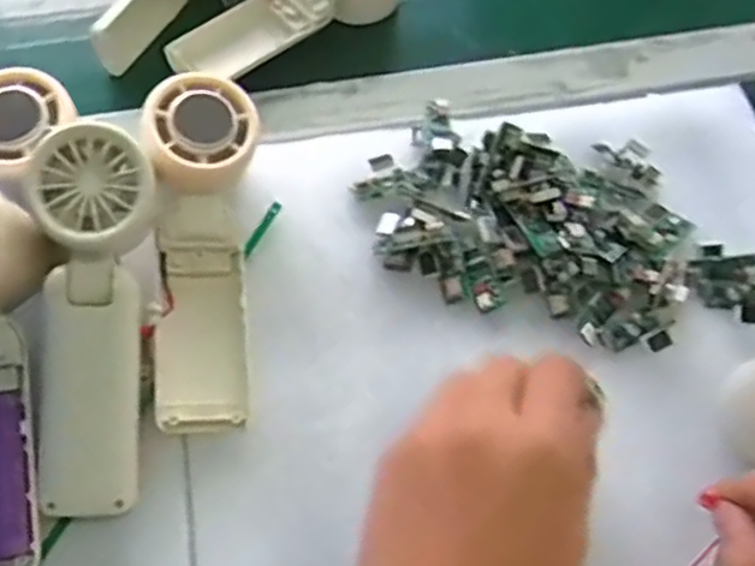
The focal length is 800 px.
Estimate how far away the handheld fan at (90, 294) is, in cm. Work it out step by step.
Edge pixels: (90, 120), (90, 518)
True size ≈ 17.7 cm
Apparent size = 518 - 120 = 398 px
Distance from the camera = focal length × true size / apparent size = 800 × 17.7 / 398 = 35.6 cm
